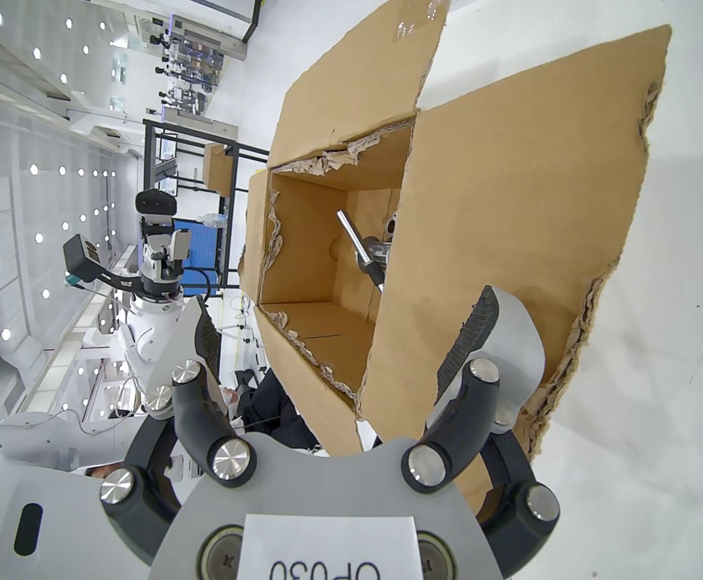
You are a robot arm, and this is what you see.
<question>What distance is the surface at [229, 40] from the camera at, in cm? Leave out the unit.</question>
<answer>371.1</answer>
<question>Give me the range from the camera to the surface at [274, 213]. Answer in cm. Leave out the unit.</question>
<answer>44.3</answer>
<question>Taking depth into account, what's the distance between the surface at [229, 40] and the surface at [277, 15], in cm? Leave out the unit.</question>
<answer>145.1</answer>
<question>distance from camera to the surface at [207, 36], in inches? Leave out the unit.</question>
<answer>140.9</answer>
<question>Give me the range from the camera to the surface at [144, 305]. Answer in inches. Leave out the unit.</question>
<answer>17.2</answer>
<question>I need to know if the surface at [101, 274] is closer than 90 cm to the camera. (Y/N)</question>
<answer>Y</answer>
